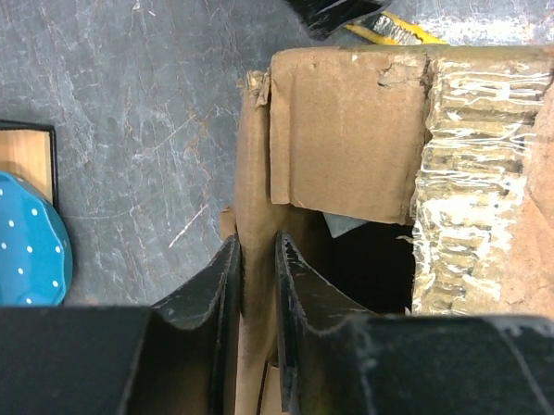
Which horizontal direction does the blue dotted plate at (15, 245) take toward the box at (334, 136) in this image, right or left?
right

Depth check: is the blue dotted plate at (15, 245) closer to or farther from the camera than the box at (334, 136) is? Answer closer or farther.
farther

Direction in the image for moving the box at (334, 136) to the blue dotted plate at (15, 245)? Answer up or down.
down

